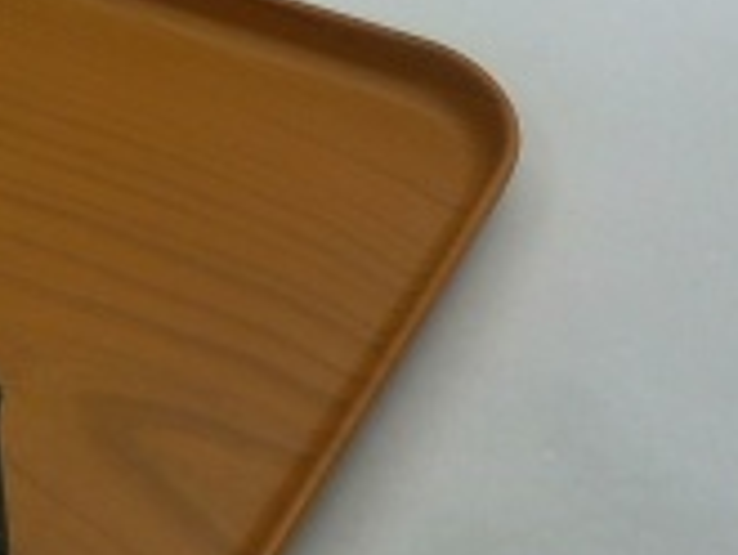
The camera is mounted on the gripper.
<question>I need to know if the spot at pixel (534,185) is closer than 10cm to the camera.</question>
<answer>no</answer>
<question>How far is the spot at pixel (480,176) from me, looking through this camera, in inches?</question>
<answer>8.9</answer>
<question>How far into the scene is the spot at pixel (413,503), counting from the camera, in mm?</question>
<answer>178</answer>
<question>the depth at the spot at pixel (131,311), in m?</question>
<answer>0.201</answer>
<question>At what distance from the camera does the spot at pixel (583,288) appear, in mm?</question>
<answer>212</answer>
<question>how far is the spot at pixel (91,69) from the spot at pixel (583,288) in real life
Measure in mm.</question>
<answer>135</answer>
